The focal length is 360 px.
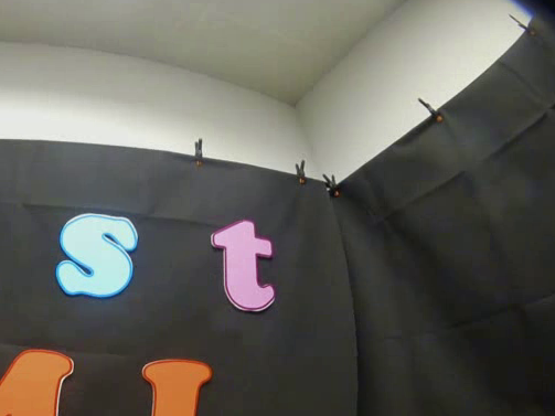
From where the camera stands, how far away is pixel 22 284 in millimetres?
608

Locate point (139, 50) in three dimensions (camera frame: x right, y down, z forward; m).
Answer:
(-0.898, -1.484, 2.495)

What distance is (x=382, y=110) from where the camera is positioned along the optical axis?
2.093 metres

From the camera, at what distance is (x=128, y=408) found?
0.575m

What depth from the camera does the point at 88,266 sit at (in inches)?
27.77

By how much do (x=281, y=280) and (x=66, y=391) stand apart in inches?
24.26

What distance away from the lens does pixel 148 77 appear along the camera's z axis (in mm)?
2447

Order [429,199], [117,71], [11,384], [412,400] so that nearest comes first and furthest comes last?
1. [11,384]
2. [412,400]
3. [429,199]
4. [117,71]

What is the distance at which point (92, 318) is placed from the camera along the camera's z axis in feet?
2.105

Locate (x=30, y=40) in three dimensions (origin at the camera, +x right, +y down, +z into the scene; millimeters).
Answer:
(-1672, -1706, 2141)

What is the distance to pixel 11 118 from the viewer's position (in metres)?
1.674

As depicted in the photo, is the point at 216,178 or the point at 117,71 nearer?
the point at 216,178

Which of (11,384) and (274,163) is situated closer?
(11,384)

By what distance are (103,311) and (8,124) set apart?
1727 mm

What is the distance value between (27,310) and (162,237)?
380mm

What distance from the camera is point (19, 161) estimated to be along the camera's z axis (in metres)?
0.835

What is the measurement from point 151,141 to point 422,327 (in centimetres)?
187.0

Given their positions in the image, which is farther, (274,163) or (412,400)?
(274,163)

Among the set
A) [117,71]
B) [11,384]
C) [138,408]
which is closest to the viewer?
[11,384]

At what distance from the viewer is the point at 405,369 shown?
31.28 inches

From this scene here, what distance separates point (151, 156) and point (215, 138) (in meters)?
1.386

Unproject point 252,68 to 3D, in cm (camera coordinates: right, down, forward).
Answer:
(-8.7, -127.7, 274.4)

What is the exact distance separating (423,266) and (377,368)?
1.034 ft
